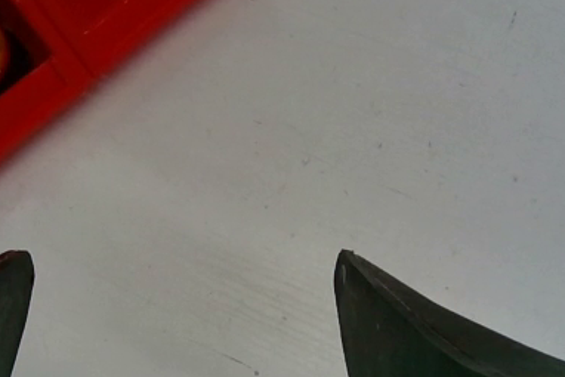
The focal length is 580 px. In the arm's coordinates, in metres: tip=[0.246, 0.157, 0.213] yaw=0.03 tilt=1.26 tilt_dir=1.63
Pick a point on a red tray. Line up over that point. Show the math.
Red tray: pixel (65, 24)
Going straight down, the gripper lands at: (232, 354)
Gap right in the picture ≈ -0.093 m
Gap up in the picture ≈ 0.185 m
Picture right, in the arm's axes = (cos(yaw), sin(yaw)) = (cos(0.03), sin(0.03)) = (1.000, 0.030)
Picture up, in the arm's axes = (-sin(yaw), cos(yaw)) = (-0.030, 1.000)
Move = gap right × picture right + gap up × picture up = -0.093 × (1.000, 0.030) + 0.185 × (-0.030, 1.000) = (-0.099, 0.182) m
New position = tip + move = (0.246, 0.157) + (-0.099, 0.182) = (0.147, 0.339) m
Length of the move = √((-0.099)² + 0.182²) = 0.207 m
Lined up before the move (within 0.02 m)? 0.207 ≥ 0.02, so no
